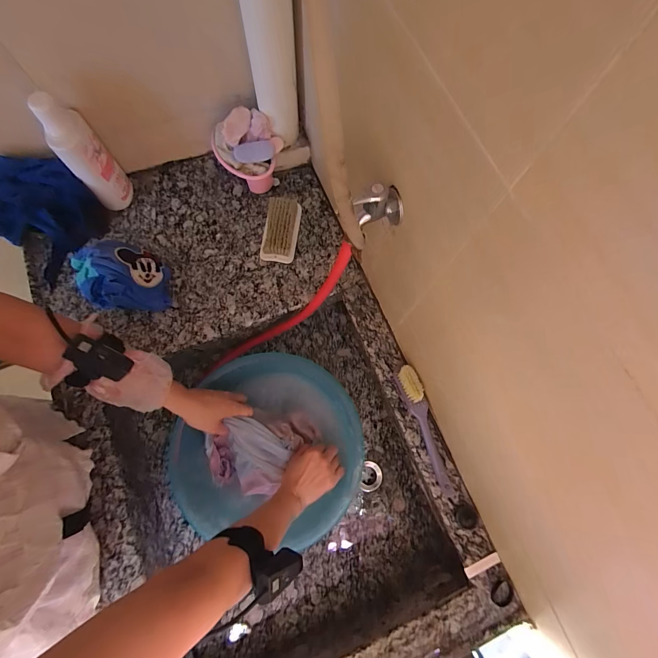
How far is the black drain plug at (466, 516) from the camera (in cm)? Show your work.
Opposite edges: (466, 503), (466, 529)
Real size parallel to the image plane: about 4.4 cm
Size in pixels = 529 - 503 = 26 px
Focal length: about 330 px
Distance from the camera = focal length * real size / size in pixels = 330 * 4.4 / 26 = 55.8 cm
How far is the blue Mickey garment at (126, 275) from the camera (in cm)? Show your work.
Opposite edges: (73, 275), (170, 275)
Real size parallel to the image plane: about 17.1 cm
Size in pixels = 170 - 73 = 97 px
Distance from the camera = focal length * real size / size in pixels = 330 * 17.1 / 97 = 58.2 cm
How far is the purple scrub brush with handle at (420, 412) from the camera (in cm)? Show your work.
Opposite edges: (400, 367), (454, 494)
Real size parallel to the image plane: about 23.8 cm
Size in pixels = sqrt((454 - 400)^2 + (494 - 367)^2) = 138 px
Distance from the camera = focal length * real size / size in pixels = 330 * 23.8 / 138 = 56.9 cm
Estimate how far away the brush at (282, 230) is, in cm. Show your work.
Opposite edges: (287, 197), (276, 262)
Real size parallel to the image plane: about 13.2 cm
Size in pixels = sqrt((287 - 276)^2 + (262 - 197)^2) = 66 px
Distance from the camera = focal length * real size / size in pixels = 330 * 13.2 / 66 = 66.0 cm
